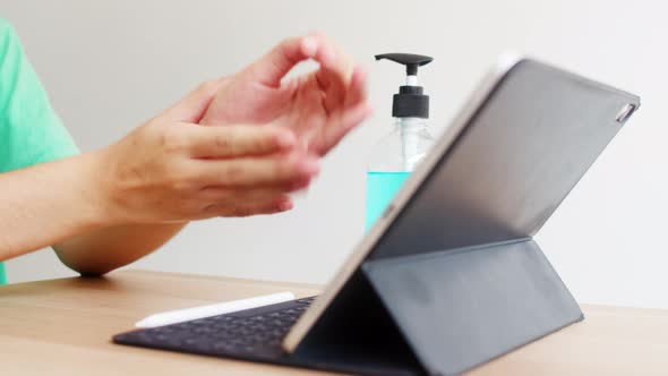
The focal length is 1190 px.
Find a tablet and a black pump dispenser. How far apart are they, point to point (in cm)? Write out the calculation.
Tablet: at (494, 168), depth ~ 66.7 cm
Black pump dispenser: at (411, 90), depth ~ 91.8 cm
Difference in the image plane ~ 7.1 cm
Depth difference = 91.8 - 66.7 = 25.1 cm
Total distance = sqrt(difference in the image plane**2 + depth difference**2) = sqrt(7.1**2 + 25.1**2) = 26.1 cm
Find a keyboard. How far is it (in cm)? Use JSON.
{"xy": [227, 333], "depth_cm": 72.3}
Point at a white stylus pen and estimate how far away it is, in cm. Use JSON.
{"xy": [213, 309], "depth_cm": 78.6}
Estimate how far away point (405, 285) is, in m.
0.67
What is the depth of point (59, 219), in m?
0.86
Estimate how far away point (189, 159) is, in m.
0.75
